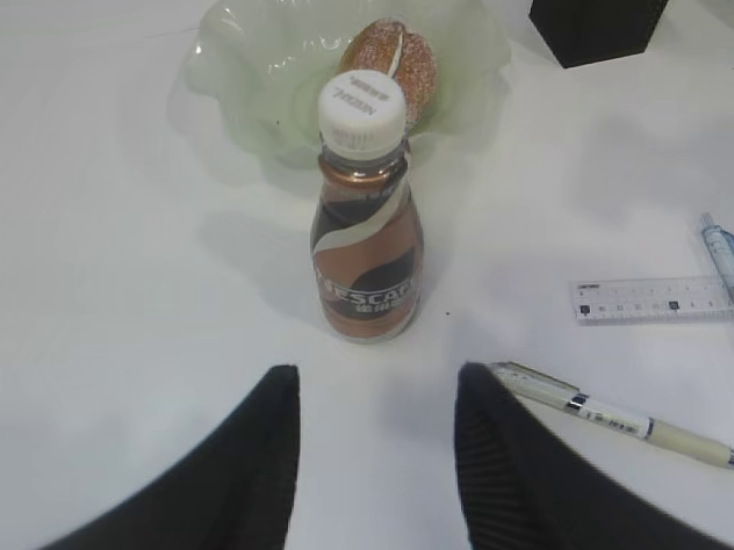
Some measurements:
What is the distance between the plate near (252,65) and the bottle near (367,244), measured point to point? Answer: ~24.5 cm
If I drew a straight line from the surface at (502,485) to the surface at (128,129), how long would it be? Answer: ~41.8 cm
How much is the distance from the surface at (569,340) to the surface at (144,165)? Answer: ~31.0 cm
